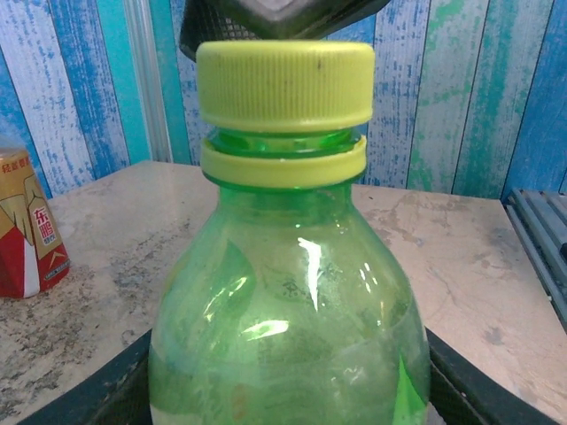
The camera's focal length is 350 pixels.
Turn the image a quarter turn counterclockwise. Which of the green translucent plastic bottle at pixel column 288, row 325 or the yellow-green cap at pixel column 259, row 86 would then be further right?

the green translucent plastic bottle

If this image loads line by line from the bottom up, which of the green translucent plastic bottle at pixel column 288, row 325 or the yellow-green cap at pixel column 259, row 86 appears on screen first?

the green translucent plastic bottle

